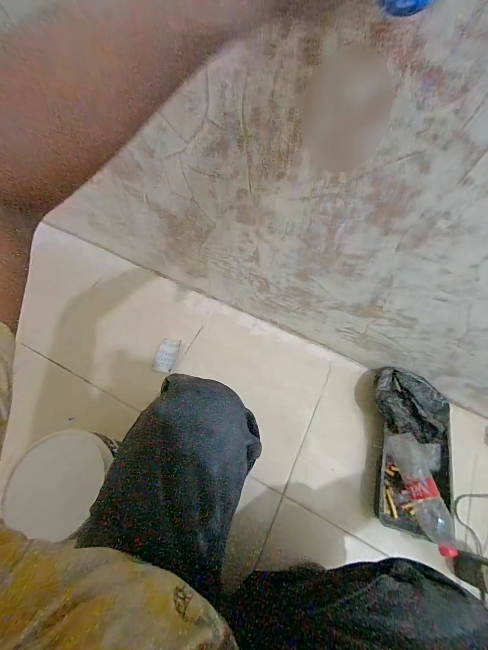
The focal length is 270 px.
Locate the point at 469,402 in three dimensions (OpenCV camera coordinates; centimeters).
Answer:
(59.2, 20.3, 72.2)

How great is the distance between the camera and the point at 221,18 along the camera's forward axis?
309mm

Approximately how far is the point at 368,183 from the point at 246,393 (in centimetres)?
58.5

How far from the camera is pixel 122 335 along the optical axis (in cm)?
89.3

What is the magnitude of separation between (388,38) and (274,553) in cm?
85.8

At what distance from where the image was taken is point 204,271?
0.80 m

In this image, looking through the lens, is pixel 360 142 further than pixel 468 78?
Yes

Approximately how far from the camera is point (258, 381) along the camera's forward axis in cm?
80.4

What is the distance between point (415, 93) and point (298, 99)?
0.431ft

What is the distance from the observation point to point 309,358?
813mm

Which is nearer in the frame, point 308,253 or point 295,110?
point 295,110

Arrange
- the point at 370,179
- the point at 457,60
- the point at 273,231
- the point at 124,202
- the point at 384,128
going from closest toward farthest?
the point at 457,60
the point at 384,128
the point at 370,179
the point at 273,231
the point at 124,202

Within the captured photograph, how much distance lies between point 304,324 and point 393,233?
0.38 metres

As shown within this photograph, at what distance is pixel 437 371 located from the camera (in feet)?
2.23

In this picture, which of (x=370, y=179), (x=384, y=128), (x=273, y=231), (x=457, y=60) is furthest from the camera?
(x=273, y=231)

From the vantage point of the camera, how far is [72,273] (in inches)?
42.76

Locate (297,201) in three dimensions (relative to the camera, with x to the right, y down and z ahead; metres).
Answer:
(0.092, -0.211, 0.468)

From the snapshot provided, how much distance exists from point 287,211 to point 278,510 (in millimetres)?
662

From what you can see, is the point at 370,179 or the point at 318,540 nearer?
the point at 370,179

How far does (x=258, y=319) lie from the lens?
2.905 feet

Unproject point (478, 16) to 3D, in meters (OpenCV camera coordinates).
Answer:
(0.201, -0.264, 0.235)

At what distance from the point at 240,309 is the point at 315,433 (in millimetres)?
422

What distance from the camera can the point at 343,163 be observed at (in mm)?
386
